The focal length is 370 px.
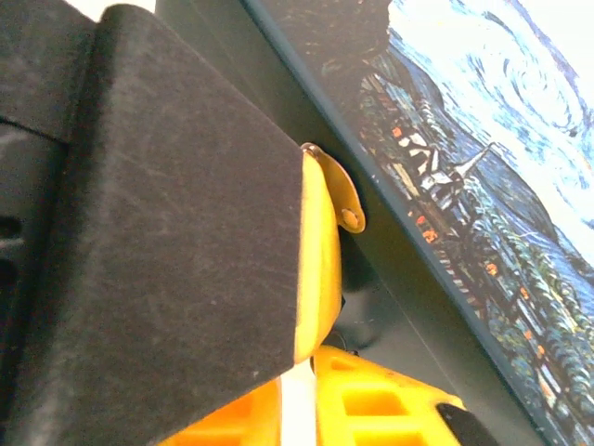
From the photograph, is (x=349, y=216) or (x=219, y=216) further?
(x=349, y=216)

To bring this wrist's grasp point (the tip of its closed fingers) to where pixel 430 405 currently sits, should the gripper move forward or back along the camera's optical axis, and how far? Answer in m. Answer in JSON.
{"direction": "back", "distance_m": 0.030}

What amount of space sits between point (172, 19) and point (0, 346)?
0.359 ft

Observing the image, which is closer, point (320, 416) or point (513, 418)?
point (320, 416)

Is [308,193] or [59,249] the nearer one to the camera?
[59,249]

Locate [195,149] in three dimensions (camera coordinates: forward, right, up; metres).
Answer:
(0.049, -0.014, 0.010)

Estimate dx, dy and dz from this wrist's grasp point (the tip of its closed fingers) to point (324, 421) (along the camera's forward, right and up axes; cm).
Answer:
(-3.3, 0.4, 0.3)

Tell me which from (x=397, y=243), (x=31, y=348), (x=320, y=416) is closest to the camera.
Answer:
(x=31, y=348)

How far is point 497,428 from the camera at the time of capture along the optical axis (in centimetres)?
8.7

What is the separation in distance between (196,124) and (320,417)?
51 mm

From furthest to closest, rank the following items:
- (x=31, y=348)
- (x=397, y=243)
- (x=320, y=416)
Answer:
(x=397, y=243)
(x=320, y=416)
(x=31, y=348)

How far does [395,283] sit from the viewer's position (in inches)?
3.48

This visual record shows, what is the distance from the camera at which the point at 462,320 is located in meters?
0.08

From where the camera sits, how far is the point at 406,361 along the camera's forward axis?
101mm

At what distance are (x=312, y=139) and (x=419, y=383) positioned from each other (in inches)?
2.29

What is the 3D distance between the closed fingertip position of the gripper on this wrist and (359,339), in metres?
0.03

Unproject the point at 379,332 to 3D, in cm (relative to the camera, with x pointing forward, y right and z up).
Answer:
(10.4, 2.3, -3.0)

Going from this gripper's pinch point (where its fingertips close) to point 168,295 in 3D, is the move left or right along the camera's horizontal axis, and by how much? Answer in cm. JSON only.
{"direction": "left", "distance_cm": 1.6}

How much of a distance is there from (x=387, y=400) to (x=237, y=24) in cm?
9.5

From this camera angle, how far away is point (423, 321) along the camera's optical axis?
87mm

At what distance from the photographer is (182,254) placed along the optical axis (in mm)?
46

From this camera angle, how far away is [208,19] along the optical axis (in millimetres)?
98

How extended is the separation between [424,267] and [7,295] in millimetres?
72

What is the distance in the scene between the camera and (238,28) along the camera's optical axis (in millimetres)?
94

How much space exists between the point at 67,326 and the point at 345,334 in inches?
3.72

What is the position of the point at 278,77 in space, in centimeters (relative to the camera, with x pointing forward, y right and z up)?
(9.2, -0.5, 3.8)

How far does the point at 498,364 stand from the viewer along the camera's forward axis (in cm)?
7.9
